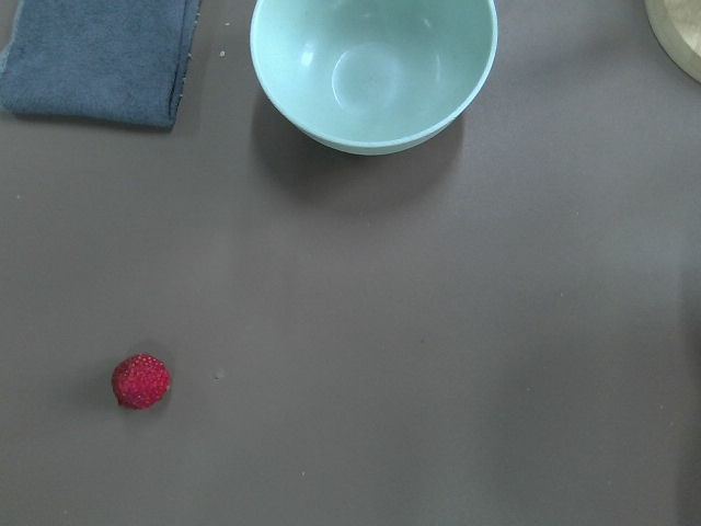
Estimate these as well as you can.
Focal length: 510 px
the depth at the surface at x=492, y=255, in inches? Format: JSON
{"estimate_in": 12.1}

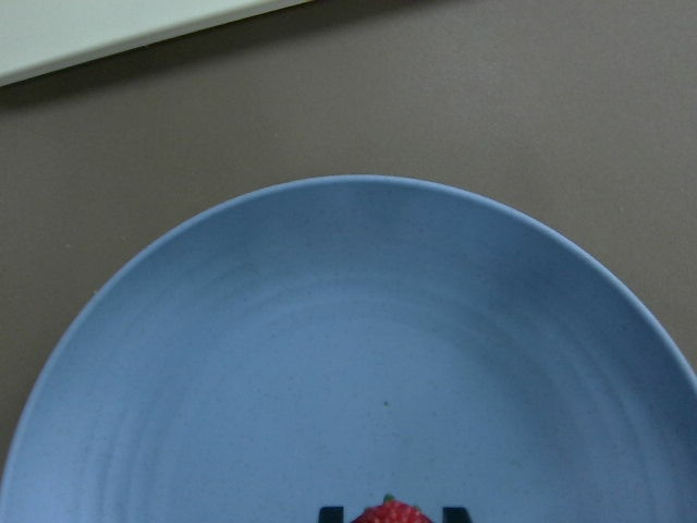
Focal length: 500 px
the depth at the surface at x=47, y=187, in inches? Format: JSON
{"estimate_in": 8.3}

